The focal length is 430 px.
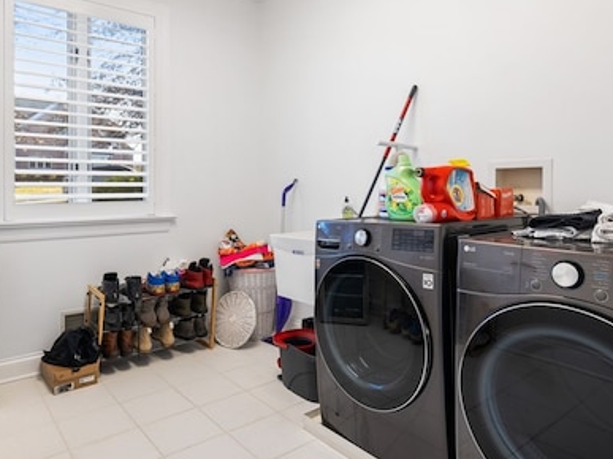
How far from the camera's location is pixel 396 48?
250cm

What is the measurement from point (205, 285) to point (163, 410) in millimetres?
943

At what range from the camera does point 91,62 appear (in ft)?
9.01

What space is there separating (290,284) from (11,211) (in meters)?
1.73

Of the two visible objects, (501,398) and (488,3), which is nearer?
(501,398)

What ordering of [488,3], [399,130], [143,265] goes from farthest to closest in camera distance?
[143,265] > [399,130] > [488,3]

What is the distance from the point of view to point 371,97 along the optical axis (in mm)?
2668

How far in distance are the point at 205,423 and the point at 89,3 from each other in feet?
8.74

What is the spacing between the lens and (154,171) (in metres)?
3.06

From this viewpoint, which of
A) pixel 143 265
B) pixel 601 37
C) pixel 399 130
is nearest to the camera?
pixel 601 37

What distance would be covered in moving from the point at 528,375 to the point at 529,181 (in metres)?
1.11

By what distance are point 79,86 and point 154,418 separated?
82.6 inches

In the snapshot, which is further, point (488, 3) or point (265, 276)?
point (265, 276)

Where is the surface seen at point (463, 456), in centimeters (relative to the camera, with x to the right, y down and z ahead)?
(48, 70, 140)

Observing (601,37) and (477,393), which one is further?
(601,37)

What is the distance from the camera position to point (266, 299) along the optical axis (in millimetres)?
3302

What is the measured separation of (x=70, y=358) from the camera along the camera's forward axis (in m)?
2.46

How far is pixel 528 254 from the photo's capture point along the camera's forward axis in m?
1.20

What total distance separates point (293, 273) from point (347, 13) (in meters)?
1.76

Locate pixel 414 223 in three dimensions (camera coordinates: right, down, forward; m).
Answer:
(0.39, -0.03, 1.59)

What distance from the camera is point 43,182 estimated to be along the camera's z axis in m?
2.61

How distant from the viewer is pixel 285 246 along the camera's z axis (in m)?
2.47

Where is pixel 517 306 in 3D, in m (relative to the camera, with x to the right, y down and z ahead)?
(0.58, 0.21, 1.22)
